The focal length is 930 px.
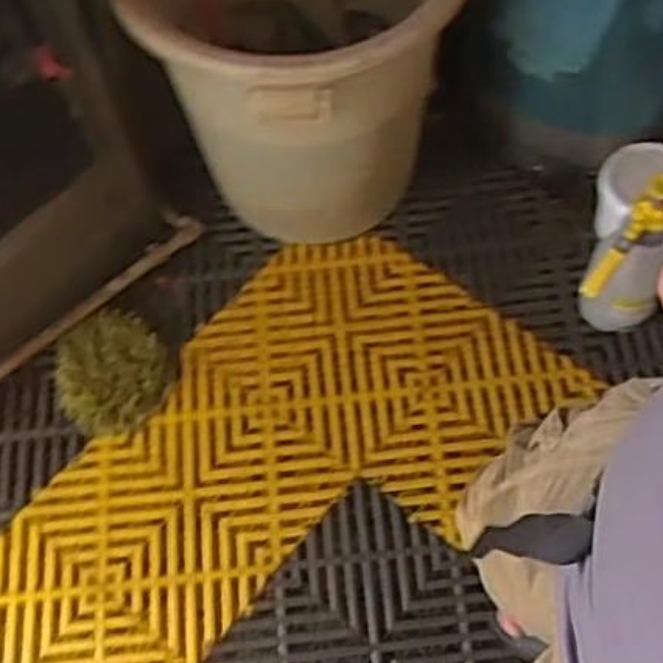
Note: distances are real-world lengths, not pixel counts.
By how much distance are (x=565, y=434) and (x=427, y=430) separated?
0.82 m

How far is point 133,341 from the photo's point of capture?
168.2 cm

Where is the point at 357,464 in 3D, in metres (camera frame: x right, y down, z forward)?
(0.044, 0.222, 1.555)

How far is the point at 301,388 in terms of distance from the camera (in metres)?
1.64

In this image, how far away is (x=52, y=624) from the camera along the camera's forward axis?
57.47 inches

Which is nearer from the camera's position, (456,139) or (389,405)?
(389,405)

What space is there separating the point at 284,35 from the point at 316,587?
100.7 cm

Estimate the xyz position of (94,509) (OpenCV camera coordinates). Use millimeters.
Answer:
(-388, 292, 1544)

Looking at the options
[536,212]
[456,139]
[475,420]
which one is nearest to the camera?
[475,420]

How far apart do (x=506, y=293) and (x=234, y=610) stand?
73.6 cm

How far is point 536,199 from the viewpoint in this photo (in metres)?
1.79

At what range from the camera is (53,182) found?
149.8 centimetres

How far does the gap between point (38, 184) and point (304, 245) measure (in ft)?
1.68

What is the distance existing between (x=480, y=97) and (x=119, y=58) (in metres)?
0.84

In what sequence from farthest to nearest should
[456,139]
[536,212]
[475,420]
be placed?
[456,139] > [536,212] > [475,420]

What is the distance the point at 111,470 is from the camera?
5.179 ft

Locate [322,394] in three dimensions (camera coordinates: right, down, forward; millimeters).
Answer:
(-14, 110, 1632)

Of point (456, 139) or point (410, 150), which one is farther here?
point (456, 139)

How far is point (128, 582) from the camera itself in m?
1.49

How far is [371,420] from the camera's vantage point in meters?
1.60

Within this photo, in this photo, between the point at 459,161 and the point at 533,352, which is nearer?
the point at 533,352

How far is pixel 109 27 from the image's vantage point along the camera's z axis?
5.131 ft

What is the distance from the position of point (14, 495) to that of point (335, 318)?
2.062 feet
